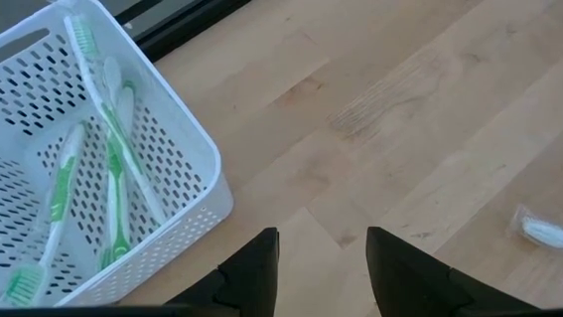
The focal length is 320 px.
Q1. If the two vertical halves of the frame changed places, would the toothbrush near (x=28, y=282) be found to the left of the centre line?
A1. no

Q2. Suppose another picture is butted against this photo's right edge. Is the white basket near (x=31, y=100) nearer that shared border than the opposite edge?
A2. no

